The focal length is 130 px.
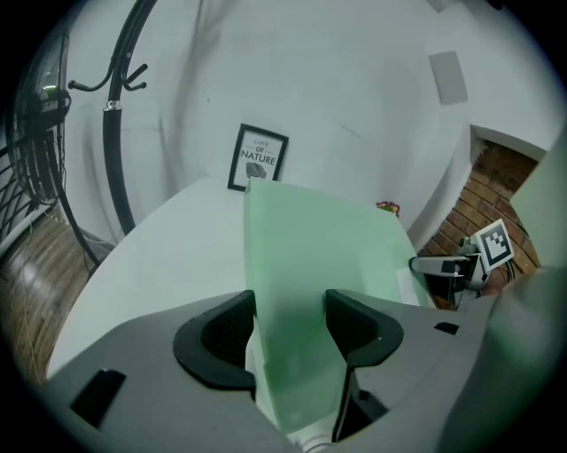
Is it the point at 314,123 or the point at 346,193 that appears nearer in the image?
the point at 314,123

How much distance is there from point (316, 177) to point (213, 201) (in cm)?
35.0

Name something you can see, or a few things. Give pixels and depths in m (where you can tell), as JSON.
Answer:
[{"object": "folder", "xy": [309, 257], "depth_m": 0.099}, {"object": "coat stand", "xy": [115, 134]}]

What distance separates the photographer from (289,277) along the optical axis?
0.09 m

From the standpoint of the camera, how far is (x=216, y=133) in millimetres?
354

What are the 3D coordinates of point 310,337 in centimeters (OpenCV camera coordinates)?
(1.7, 8.0, 7.8)

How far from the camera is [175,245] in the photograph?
0.20 m

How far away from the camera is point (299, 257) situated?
0.10m

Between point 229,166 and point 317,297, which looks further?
point 229,166

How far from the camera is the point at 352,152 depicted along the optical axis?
42.1 centimetres

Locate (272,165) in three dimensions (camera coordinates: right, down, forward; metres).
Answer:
(-0.046, -0.193, 0.407)

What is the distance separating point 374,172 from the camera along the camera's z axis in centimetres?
46.2

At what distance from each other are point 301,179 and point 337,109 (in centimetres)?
27.1

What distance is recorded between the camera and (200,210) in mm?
289

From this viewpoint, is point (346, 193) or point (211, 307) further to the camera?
point (346, 193)

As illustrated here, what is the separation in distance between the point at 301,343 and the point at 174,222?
0.30 m

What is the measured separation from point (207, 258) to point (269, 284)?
0.573ft

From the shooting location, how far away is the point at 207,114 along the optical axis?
0.32 m
